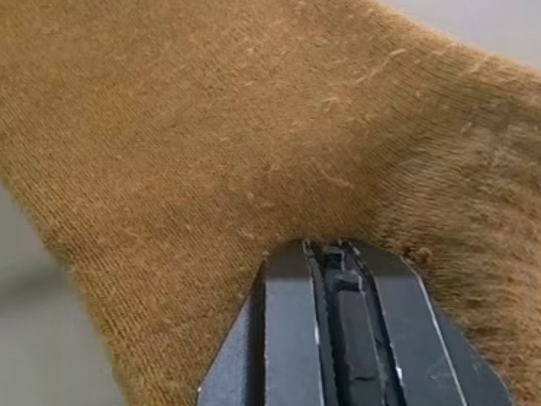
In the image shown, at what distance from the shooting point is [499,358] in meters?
0.083

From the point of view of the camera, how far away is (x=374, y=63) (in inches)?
4.10

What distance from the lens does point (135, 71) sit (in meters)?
0.110

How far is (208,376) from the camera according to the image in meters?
0.067

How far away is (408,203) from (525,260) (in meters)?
0.020

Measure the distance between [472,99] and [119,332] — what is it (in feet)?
0.227

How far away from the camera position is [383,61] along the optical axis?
0.103 metres

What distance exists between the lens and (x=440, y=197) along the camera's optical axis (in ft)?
0.312

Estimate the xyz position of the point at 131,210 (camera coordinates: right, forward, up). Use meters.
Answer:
(-0.024, 0.098, -0.001)

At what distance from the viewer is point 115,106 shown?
0.107m

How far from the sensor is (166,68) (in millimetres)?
110

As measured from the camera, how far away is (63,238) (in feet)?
0.313

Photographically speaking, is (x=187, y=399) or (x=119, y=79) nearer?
(x=187, y=399)

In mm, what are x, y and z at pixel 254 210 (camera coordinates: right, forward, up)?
(-3, 100, -1)

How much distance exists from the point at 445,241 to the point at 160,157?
0.168ft

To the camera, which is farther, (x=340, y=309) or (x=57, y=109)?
(x=57, y=109)

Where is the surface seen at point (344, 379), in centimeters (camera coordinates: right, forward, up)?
(0.8, 6.4, -2.0)

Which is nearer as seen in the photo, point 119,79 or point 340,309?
point 340,309

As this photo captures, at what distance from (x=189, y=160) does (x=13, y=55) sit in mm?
42
